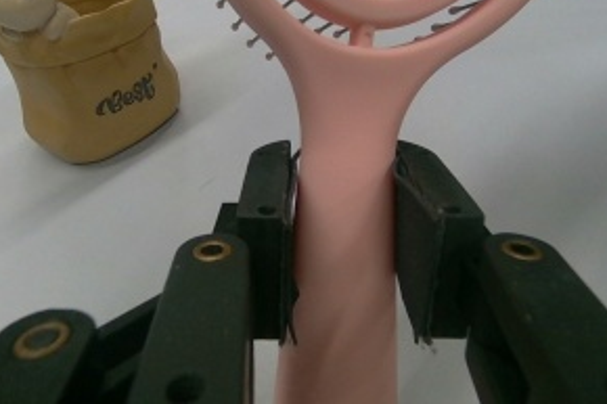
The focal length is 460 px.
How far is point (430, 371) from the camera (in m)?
0.16
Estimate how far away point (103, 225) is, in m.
0.21
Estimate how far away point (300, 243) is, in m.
0.09
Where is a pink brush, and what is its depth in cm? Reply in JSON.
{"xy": [356, 78], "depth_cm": 8.4}
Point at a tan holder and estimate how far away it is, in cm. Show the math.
Location: (97, 84)
Endpoints: (18, 89), (161, 35)
Size in pixels = sqrt((161 - 18)^2 + (89 - 35)^2) = 153 px
Physical size: about 7.4 cm
Depth = focal length * physical size / size in pixels = 460 * 7.4 / 153 = 22.2 cm
